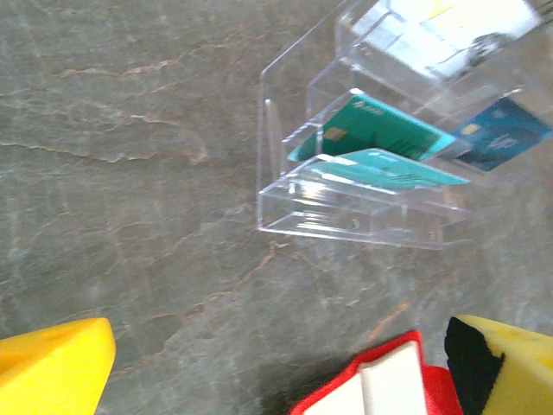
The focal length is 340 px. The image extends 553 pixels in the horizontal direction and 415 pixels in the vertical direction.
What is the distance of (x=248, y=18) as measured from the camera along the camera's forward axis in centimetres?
22.0

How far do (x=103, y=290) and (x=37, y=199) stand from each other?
0.05 meters

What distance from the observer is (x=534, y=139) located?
0.792 ft

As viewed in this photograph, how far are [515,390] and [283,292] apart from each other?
144 millimetres

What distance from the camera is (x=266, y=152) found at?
8.30 inches

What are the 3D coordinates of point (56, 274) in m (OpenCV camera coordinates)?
(-0.089, 0.027, 0.140)

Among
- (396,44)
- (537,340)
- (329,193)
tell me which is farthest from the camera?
(329,193)

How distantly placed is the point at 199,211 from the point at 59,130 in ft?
0.24

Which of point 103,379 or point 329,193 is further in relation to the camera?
point 329,193

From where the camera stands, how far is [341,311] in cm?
22.8

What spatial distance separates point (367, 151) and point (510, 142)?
0.15m

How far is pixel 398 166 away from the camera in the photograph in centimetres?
17.4

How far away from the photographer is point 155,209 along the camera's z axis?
0.548 ft

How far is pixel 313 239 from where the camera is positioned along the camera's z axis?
22.3 cm

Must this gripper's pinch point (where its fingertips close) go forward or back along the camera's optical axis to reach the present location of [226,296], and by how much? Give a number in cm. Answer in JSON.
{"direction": "forward", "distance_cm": 8.8}

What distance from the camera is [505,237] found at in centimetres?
39.5

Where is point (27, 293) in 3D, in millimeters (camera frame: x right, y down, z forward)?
(-97, 34, 133)

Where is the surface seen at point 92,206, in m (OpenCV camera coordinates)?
(-0.081, -0.001, 0.151)

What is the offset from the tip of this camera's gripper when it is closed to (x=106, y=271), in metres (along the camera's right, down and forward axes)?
(-0.075, -0.006, 0.057)

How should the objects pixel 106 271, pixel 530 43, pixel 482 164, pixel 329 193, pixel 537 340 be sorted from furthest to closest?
pixel 530 43
pixel 482 164
pixel 329 193
pixel 106 271
pixel 537 340

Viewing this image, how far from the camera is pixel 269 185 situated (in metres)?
0.21

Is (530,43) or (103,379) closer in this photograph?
(103,379)

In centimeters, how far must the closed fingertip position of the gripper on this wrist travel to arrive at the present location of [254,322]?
10.1

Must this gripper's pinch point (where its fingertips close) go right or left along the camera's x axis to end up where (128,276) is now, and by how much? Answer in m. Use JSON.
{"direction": "left", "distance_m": 0.067}

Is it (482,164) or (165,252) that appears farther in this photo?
(482,164)

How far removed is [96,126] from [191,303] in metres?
0.10

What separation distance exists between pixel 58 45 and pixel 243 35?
107mm
